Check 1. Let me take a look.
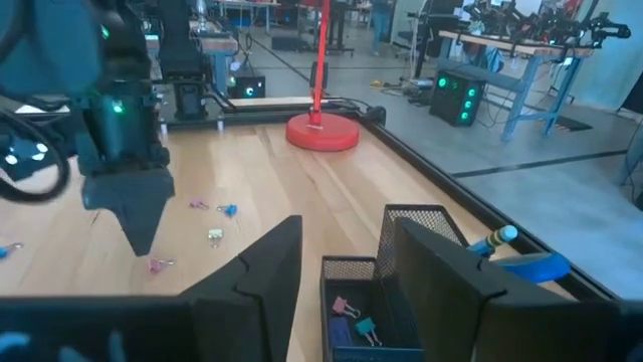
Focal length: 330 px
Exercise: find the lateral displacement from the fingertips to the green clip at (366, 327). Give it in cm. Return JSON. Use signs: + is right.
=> {"right_cm": 2.8}
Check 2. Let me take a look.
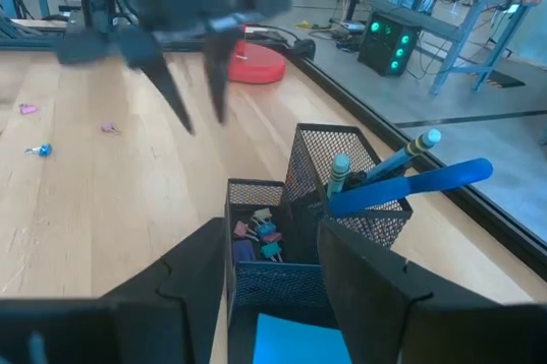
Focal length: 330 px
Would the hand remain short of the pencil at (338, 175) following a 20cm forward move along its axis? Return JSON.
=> {"estimate": false}
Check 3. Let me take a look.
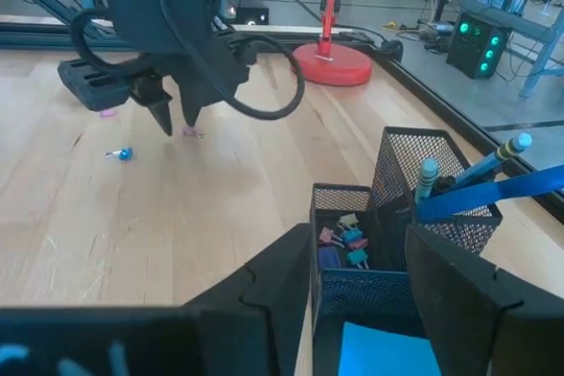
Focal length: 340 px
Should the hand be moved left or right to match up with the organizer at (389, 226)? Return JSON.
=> {"estimate": "right"}
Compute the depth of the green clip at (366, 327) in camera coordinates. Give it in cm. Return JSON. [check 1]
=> {"estimate_cm": 28.2}
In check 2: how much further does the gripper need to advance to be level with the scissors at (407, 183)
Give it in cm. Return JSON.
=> {"estimate_cm": 6.8}
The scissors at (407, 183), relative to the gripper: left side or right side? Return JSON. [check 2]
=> {"estimate": "right"}
